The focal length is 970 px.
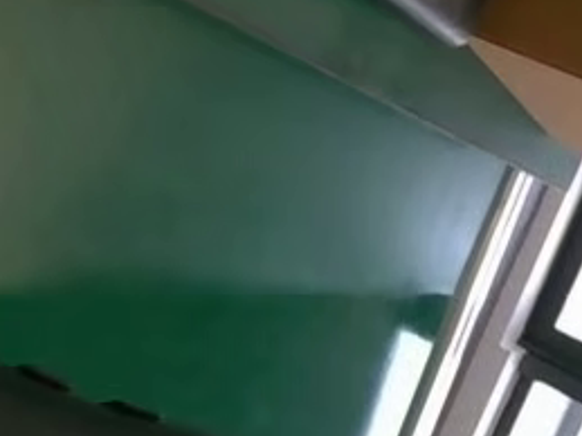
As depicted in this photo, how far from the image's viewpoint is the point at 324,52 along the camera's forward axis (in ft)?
1.45

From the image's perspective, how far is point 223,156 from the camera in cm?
43.4

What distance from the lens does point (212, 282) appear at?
0.47m

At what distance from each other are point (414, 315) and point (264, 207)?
20.7 cm

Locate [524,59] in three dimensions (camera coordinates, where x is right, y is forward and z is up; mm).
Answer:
(117, 480, 80)

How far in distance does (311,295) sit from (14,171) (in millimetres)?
212

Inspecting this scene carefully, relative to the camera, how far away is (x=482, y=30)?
483 mm

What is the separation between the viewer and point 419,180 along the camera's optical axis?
57.1 centimetres

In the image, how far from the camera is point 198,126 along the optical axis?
1.363ft

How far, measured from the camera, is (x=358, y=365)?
2.004 ft

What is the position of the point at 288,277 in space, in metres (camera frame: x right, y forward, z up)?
(0.001, 0.510, -0.031)

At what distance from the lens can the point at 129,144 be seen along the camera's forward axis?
39.3cm

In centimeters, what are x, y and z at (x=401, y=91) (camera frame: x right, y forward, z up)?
(5.7, 50.1, 6.5)

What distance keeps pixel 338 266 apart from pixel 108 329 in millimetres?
154

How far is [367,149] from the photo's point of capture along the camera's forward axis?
1.692 feet
